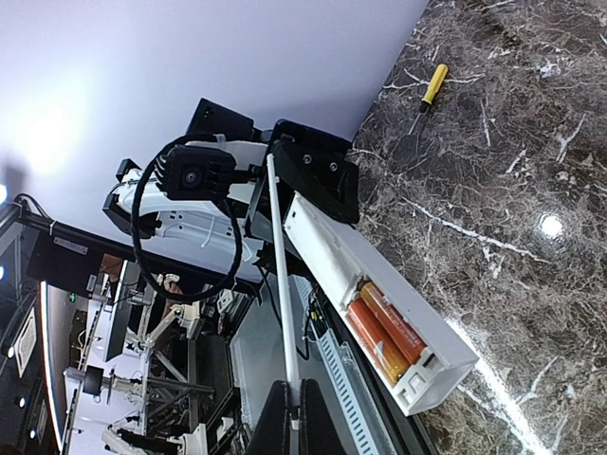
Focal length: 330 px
**Who's farther from the camera here, the spot at pixel x=445, y=155 or the spot at pixel x=258, y=425?
[A] the spot at pixel x=445, y=155 [B] the spot at pixel x=258, y=425**
A

**Which one is deeper in the image, the spot at pixel x=170, y=419 or the spot at pixel x=535, y=417?
[A] the spot at pixel x=535, y=417 [B] the spot at pixel x=170, y=419**
B

**Looking at this photo, what's the depth of the spot at pixel x=89, y=82?
[A] 55.4 cm [B] 110.0 cm**
A

**Can you tell if the spot at pixel x=469, y=324 is more than 10 cm away from the camera?
[A] Yes [B] No**
A

**Tell me how far it is between the spot at pixel x=84, y=141 and the spot at pixel x=170, y=419.
[A] 557.0 cm [B] 347.7 cm [C] 217.1 cm**
B

**What's the straight distance from the spot at pixel x=535, y=417 over to the spot at pixel x=89, y=82?
[A] 90.3 cm [B] 165.7 cm**
A

